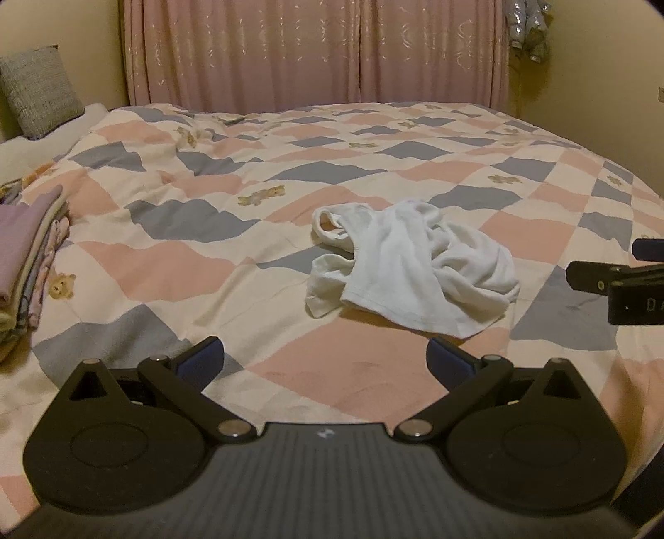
Input: the crumpled white ribbed cotton garment near (409, 265) further than 10 centimetres from cam
Answer in JSON.
Output: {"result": true}
